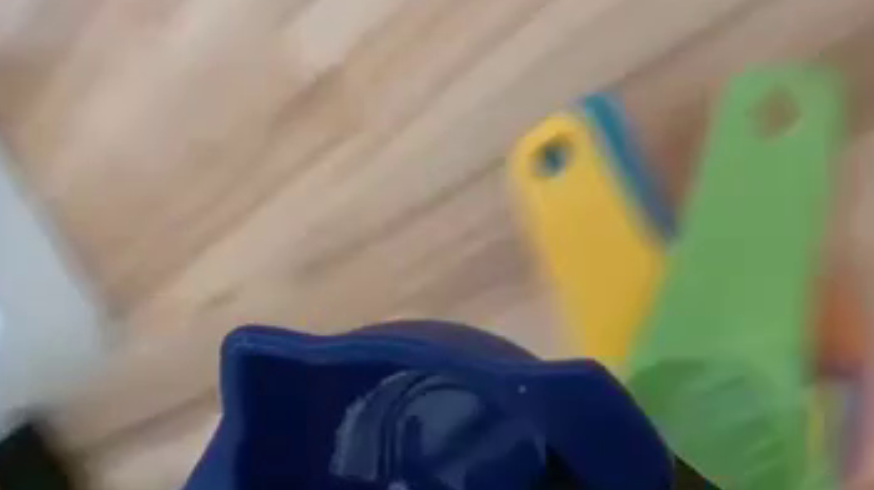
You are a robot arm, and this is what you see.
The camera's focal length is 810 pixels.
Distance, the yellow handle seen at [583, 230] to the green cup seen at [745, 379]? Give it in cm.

6.0 cm

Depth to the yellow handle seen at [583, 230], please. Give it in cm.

22.6 cm

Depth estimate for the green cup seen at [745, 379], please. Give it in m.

0.211 m

